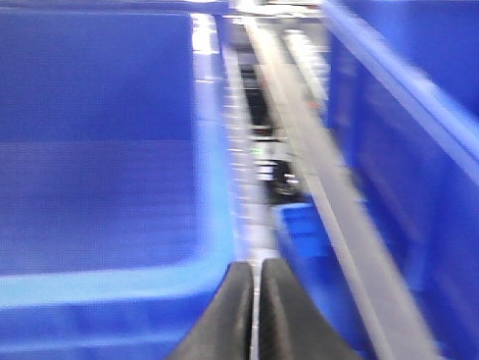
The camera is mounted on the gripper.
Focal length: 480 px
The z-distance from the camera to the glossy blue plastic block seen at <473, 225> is 29cm.
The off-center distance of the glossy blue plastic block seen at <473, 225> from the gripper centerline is 13cm to the right.
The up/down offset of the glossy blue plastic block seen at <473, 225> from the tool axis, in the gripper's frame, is 6cm down.
